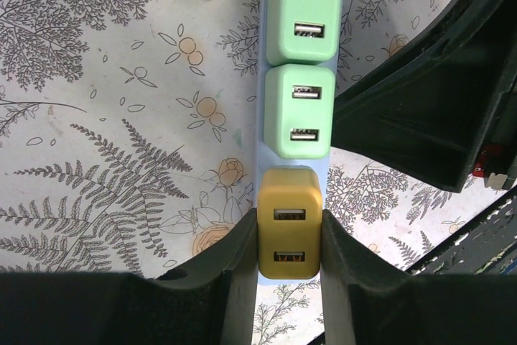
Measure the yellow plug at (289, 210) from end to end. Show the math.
Real size ≈ 4.5 cm
Opposite edges: (289, 168), (289, 278)
Apparent size = 278 - 168 = 110 px
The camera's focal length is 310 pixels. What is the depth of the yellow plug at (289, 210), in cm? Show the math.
Depth = focal length * real size / apparent size = 310 * 4.5 / 110 = 12.7 cm
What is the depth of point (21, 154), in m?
0.177
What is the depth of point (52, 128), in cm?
17.7
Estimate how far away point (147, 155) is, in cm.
19.2
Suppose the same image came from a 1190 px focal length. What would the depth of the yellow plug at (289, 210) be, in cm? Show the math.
Depth = focal length * real size / apparent size = 1190 * 4.5 / 110 = 48.7 cm
